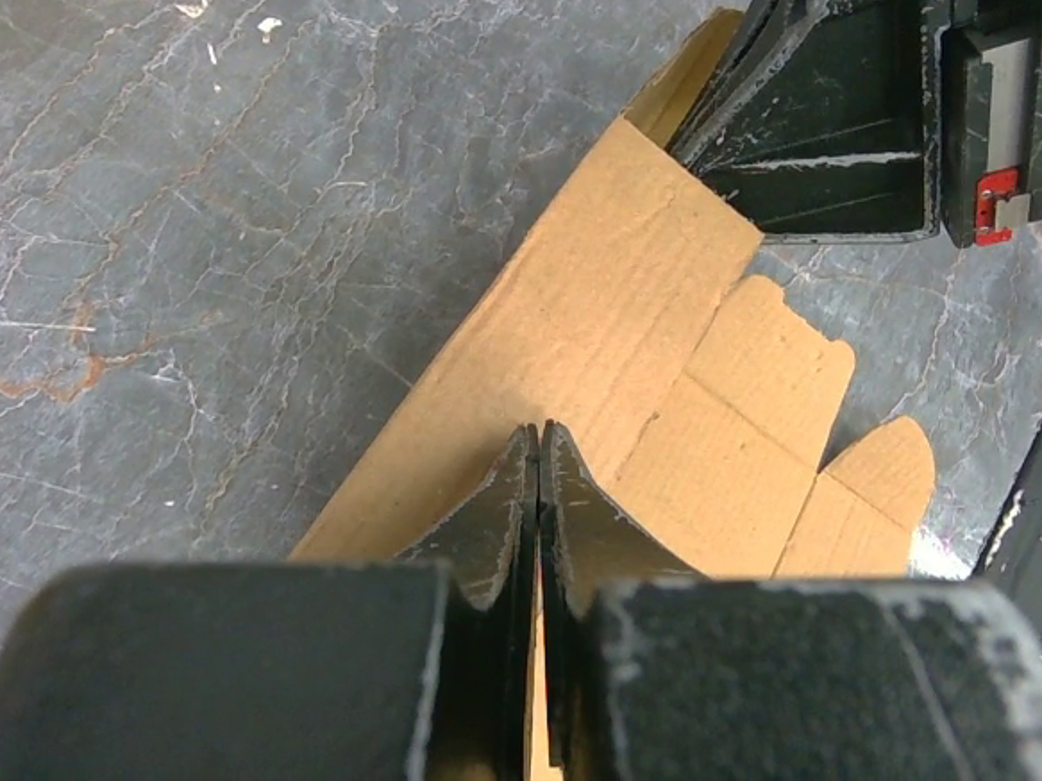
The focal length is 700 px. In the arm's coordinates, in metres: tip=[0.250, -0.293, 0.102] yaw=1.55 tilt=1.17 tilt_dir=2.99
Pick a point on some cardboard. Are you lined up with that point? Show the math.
Cardboard: at (622, 329)
Spot straight below the gripper: (460, 486)
Gap right in the image ~ 0.021 m
Gap up in the image ~ 0.028 m
Image right, in the arm's axes = (cos(yaw), sin(yaw)) = (cos(1.55), sin(1.55)) = (0.021, 1.000)
Image up, in the arm's axes = (-sin(yaw), cos(yaw)) = (-1.000, 0.021)
Move = gap right * image right + gap up * image up = 0.021 * (0.021, 1.000) + 0.028 * (-1.000, 0.021) = (-0.028, 0.022) m
Goal = tip + move = (0.250, -0.293) + (-0.028, 0.022) = (0.222, -0.271) m
Length of the move = sqrt((-0.028)**2 + 0.022**2) = 0.036 m
Lined up (within 0.02 m)? 0.036 >= 0.02, so no
